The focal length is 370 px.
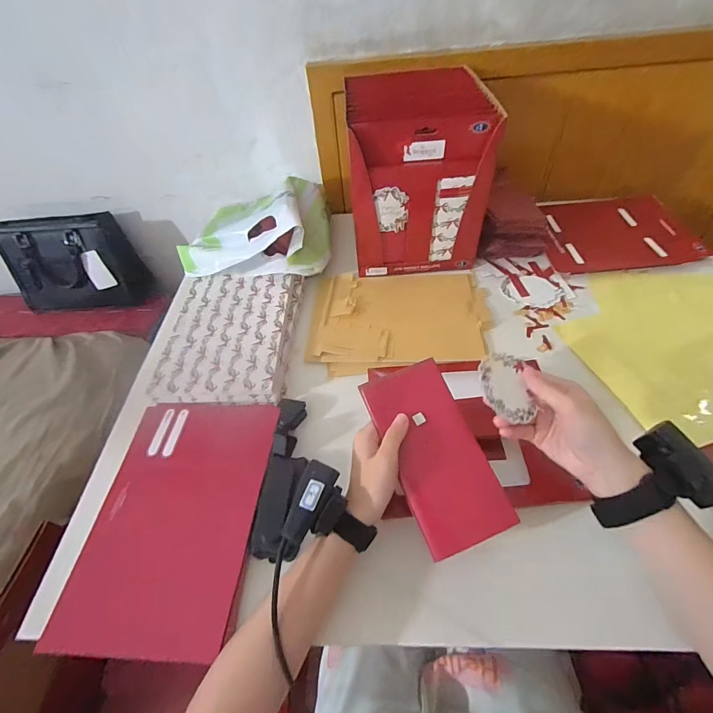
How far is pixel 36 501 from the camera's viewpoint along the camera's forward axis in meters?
0.554

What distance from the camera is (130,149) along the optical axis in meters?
0.780

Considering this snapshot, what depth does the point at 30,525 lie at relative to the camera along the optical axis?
1.761 feet

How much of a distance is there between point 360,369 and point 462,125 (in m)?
0.353

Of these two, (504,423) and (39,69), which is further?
(39,69)

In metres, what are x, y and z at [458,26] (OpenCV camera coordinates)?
(0.166, -0.541, 0.609)

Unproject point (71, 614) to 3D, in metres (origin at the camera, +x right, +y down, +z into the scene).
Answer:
(-0.287, 0.260, 0.375)

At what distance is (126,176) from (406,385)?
2.689 ft

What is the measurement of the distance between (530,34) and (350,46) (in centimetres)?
29.5

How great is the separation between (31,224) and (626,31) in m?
1.198

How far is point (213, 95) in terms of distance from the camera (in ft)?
2.282

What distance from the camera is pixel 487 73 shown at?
2.170ft

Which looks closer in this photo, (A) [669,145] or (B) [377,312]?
(B) [377,312]

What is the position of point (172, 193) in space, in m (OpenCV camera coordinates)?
(-0.416, -0.369, 0.839)

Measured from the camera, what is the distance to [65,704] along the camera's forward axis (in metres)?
0.545

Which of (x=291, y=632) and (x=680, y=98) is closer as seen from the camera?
(x=291, y=632)

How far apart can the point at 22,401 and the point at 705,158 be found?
1397mm

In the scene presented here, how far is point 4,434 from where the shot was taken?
62.9 cm

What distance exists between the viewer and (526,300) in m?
0.594

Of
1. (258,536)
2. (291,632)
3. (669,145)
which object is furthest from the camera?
(669,145)

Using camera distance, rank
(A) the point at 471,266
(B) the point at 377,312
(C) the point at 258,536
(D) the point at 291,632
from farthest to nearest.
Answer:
(A) the point at 471,266 > (B) the point at 377,312 > (C) the point at 258,536 > (D) the point at 291,632

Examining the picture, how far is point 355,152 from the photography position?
499 mm

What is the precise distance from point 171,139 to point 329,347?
590 millimetres
